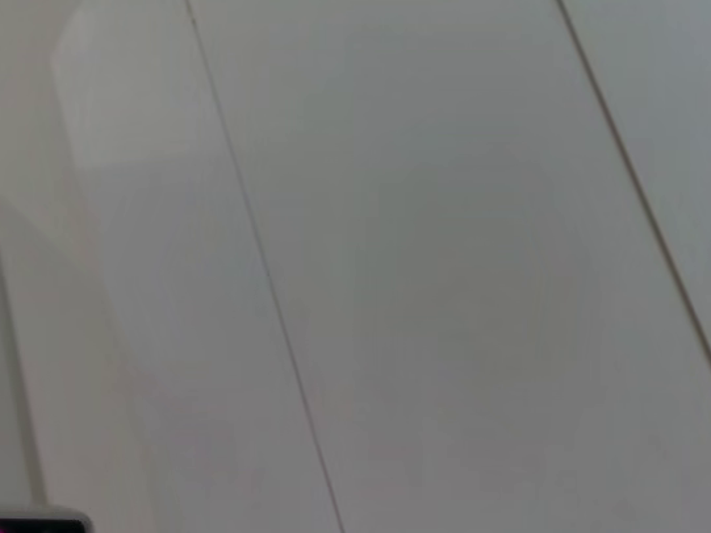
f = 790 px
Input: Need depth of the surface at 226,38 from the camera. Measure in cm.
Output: 75.1 centimetres
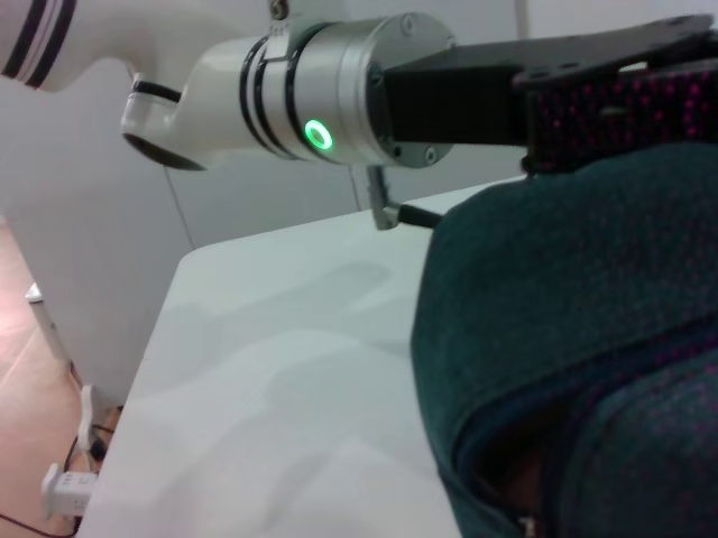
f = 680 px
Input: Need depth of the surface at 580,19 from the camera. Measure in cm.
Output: 98.9 centimetres
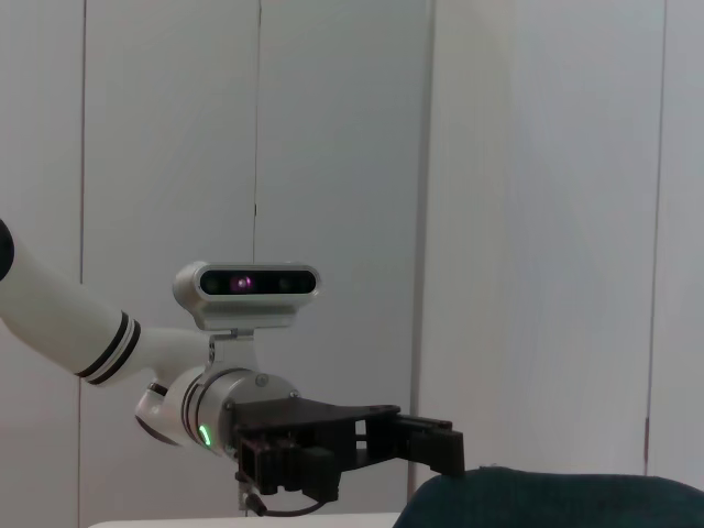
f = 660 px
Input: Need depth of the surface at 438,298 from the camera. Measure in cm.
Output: 130.1 centimetres
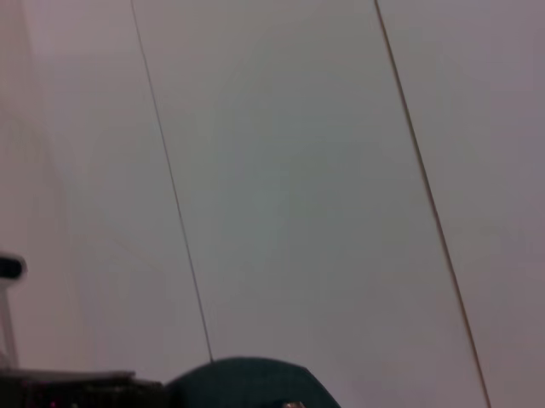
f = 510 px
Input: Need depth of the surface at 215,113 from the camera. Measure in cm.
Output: 62.9 centimetres
